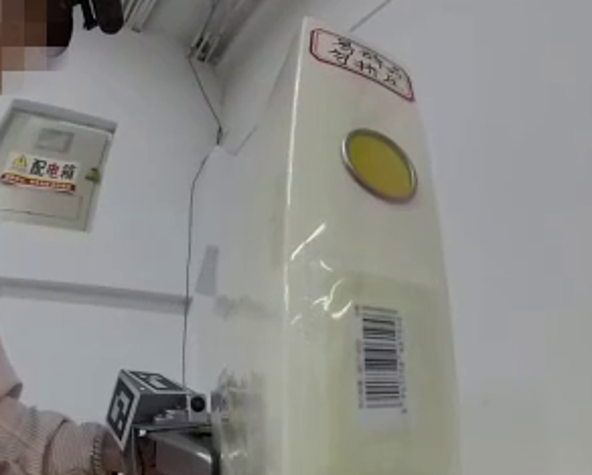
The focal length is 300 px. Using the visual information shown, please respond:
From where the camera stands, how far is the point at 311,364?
0.275ft

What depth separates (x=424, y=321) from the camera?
0.094m

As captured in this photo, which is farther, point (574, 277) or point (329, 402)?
point (574, 277)

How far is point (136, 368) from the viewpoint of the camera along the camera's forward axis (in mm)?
891

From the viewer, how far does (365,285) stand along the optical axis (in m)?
0.097

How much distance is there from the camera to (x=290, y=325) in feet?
0.292

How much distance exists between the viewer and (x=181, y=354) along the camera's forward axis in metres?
0.996

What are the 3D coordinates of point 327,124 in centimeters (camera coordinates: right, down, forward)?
(1.1, -4.4, 12.4)

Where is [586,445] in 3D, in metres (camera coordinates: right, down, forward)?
(0.391, 0.249, 0.229)

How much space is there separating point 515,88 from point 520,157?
153 mm

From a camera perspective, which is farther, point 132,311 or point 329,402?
point 132,311

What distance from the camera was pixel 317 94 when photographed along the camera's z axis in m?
0.130

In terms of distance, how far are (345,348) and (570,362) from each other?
1.421ft

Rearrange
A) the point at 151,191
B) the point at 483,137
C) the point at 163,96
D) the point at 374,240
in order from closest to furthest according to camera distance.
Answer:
the point at 374,240, the point at 483,137, the point at 151,191, the point at 163,96

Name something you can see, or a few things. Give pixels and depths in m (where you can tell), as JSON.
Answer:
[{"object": "round yellow sticker", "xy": [378, 163]}, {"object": "barcode", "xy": [382, 358], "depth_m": 0.087}]

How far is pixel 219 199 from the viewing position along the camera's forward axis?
119.6 centimetres

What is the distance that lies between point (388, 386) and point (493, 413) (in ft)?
1.432

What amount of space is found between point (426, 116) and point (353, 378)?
0.677 m
